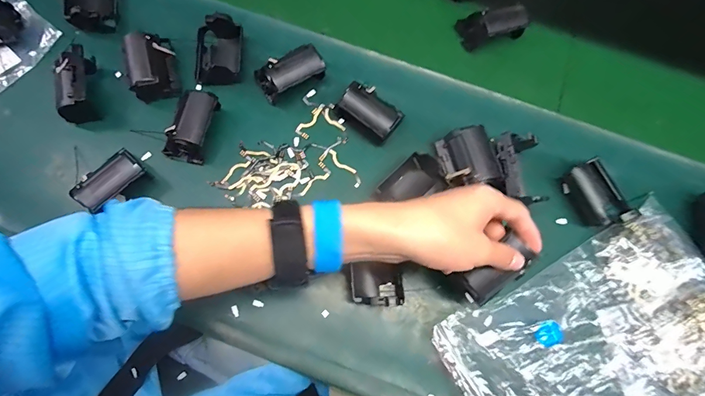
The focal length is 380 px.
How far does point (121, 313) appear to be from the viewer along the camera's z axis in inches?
9.76

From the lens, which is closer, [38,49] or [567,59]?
[38,49]

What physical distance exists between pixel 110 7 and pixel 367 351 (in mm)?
504

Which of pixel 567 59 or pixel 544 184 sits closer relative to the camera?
pixel 544 184

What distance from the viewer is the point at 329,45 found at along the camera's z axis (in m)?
0.452

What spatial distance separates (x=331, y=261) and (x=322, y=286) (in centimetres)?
12.2

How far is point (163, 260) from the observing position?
23.9cm

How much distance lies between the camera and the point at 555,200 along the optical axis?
443 millimetres

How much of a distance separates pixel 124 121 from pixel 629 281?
55.8 centimetres

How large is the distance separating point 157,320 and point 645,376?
0.433 m

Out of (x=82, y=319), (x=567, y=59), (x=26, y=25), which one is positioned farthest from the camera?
(x=567, y=59)

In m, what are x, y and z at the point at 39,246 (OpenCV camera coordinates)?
(-0.195, 0.030, 0.222)

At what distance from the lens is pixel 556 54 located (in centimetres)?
51.8

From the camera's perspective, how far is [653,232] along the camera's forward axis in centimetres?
42.8

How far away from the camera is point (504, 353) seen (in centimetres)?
38.6

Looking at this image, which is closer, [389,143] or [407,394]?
[407,394]

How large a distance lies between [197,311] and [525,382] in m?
0.317

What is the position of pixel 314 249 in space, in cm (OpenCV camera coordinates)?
(-2.8, 3.5, 26.7)

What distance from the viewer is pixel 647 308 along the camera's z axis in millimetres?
410

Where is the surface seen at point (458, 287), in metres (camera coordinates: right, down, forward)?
(0.105, 0.091, 0.406)

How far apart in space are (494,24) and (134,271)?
44.9 cm

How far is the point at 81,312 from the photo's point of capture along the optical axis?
0.217 m

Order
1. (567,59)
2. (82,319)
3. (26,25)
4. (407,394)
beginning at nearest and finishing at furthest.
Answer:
1. (82,319)
2. (407,394)
3. (26,25)
4. (567,59)
